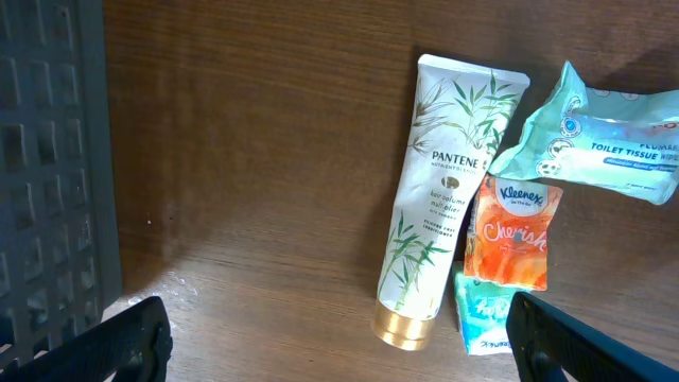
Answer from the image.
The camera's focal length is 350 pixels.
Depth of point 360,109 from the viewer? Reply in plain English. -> Depth: 267 millimeters.
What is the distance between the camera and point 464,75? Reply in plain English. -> 237 millimeters, roughly.
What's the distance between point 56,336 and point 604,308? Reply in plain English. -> The distance is about 425 millimeters.
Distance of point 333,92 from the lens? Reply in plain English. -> Approximately 266 millimeters.
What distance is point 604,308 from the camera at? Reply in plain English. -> Depth: 280 millimeters.
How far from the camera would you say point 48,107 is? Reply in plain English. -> The camera is 221 millimeters from point 48,107.
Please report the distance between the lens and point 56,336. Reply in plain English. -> About 249 millimeters from the camera.
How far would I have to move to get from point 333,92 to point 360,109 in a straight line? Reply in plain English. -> That's roughly 24 millimeters.
